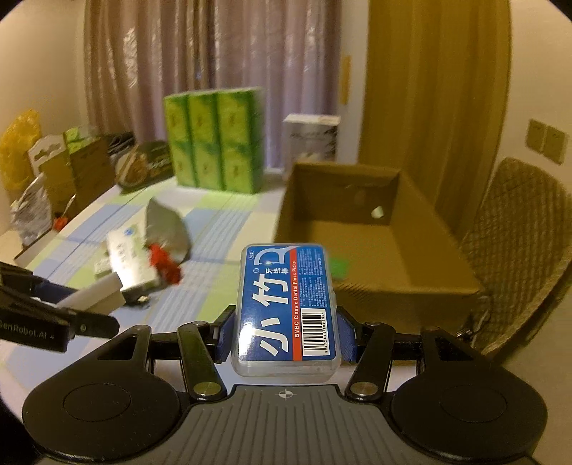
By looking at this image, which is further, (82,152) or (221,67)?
(221,67)

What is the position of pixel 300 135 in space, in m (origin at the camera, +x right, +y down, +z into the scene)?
(0.038, -0.270, 0.608)

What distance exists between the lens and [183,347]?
7.9 centimetres

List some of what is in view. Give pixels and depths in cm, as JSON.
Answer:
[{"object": "cardboard box", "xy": [361, 247], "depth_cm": 48.7}]

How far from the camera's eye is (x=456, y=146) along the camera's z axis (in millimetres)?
684

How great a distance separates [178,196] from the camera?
0.66 metres

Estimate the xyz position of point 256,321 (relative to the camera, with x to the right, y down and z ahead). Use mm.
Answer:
(-13, 34, 122)

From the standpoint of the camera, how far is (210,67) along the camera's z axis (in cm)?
127.6

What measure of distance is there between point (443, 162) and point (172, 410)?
0.92m

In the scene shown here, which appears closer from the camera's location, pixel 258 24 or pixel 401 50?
pixel 401 50

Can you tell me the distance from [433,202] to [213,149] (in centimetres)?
71.7

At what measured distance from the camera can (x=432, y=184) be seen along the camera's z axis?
30.41 inches

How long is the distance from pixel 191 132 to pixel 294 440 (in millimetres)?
688

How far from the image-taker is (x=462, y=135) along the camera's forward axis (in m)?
0.66

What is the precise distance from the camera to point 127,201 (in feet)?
2.11

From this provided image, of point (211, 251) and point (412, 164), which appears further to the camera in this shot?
point (412, 164)

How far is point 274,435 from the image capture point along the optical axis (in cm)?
4.3

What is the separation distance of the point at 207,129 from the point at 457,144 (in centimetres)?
74.5
